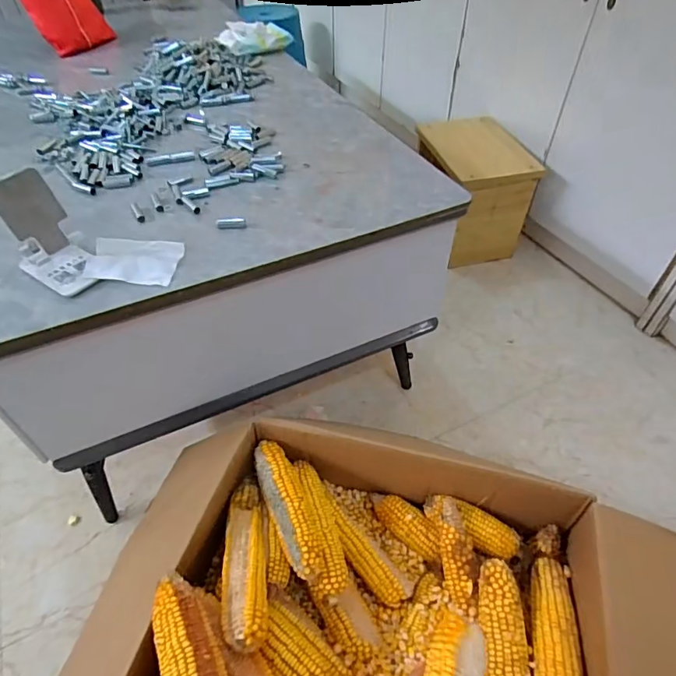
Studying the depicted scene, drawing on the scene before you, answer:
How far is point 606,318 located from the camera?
121.7 centimetres

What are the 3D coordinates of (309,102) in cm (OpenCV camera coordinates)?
(-5.7, -47.5, 95.9)

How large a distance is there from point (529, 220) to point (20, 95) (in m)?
1.291

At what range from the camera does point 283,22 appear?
1.953 m

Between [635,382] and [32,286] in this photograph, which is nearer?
[32,286]

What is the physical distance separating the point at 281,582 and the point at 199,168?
24.39 inches

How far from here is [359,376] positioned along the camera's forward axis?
42.62 inches

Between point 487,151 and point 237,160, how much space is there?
0.722 meters

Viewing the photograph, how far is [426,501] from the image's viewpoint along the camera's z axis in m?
0.682

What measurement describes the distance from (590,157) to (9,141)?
1.242 meters

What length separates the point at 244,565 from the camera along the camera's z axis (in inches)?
21.74

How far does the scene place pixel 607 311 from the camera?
4.041 ft

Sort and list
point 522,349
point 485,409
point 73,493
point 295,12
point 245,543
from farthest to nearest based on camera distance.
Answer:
point 295,12 → point 522,349 → point 485,409 → point 73,493 → point 245,543

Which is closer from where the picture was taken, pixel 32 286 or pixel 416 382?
pixel 32 286

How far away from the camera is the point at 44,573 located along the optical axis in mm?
799

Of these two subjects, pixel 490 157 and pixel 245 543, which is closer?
pixel 245 543

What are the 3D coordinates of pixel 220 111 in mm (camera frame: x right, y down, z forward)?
(-223, -430, 904)

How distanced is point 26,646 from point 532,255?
4.717ft

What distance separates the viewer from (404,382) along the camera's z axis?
3.376 ft

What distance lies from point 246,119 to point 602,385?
3.079 ft

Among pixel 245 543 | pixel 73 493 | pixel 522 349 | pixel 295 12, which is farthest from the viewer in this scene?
pixel 295 12

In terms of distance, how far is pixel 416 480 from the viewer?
68.5 centimetres

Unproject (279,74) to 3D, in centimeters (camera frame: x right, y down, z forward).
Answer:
(-13.0, -58.5, 105.6)
